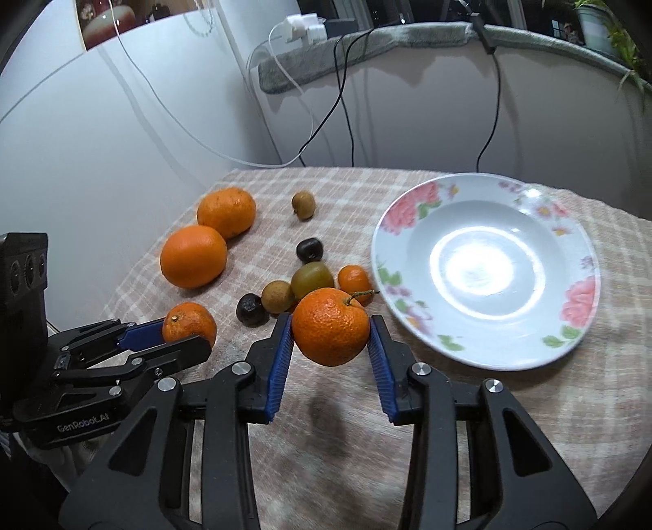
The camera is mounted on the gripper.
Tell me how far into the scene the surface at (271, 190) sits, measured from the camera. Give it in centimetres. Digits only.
35.1
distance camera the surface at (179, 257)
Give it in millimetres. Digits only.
214
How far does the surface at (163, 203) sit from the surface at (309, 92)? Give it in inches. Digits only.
13.9
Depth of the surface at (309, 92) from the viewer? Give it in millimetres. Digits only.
424
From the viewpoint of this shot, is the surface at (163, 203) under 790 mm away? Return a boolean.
true
